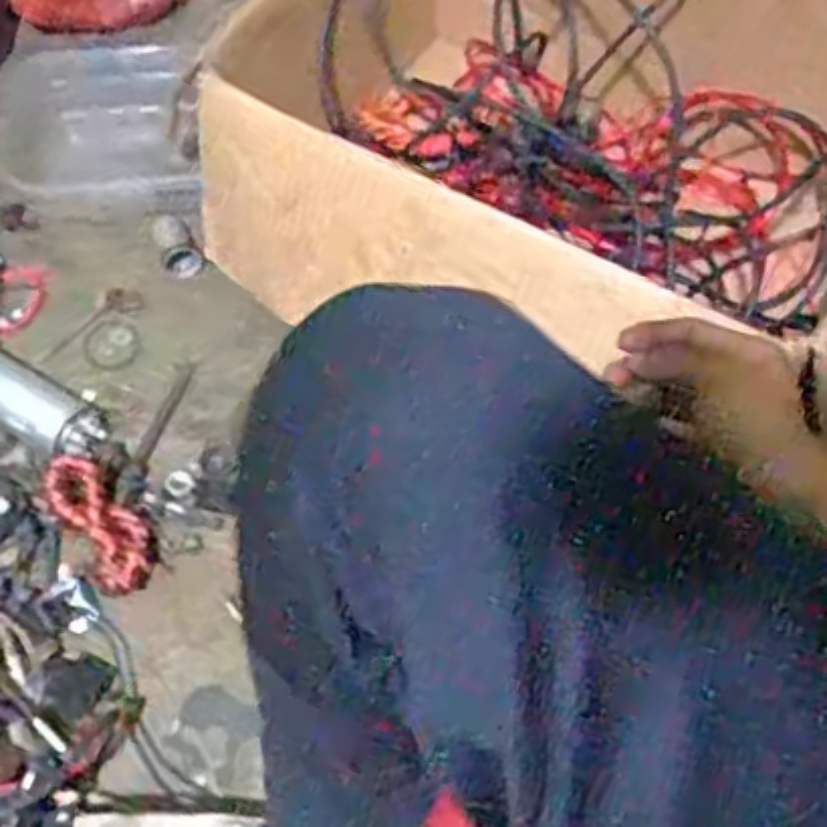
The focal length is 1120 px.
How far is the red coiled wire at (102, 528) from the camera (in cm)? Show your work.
Edges: (60, 454), (144, 587)
Real span ≈ 11.9 cm
Span in pixels = √((144 − 60)² + (587 − 454)²) = 157 px
Distance = focal length × real span ÷ span in pixels = 1120 × 11.9 ÷ 157 = 84.9 cm
